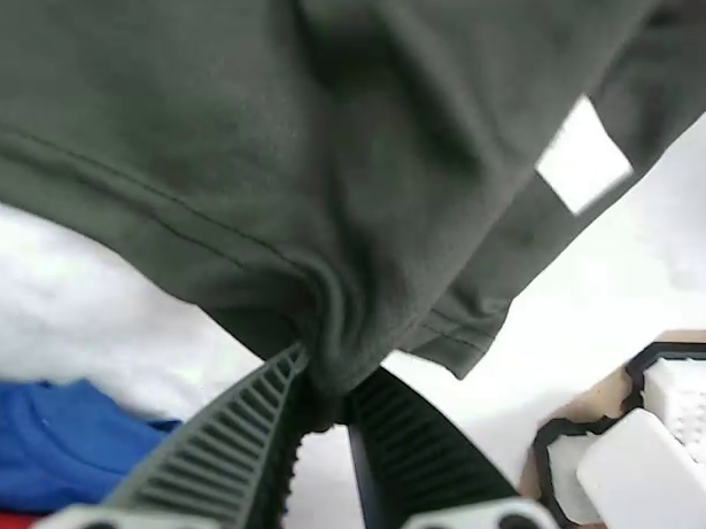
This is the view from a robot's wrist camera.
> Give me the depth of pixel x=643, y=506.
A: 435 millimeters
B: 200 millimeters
B
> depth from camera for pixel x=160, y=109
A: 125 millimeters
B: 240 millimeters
A
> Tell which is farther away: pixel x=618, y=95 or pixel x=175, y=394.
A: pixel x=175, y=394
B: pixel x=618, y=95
A
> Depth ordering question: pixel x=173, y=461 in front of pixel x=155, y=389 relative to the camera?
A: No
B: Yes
B
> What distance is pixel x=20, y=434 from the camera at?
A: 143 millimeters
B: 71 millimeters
A
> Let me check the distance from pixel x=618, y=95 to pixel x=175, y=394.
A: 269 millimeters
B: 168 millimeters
B
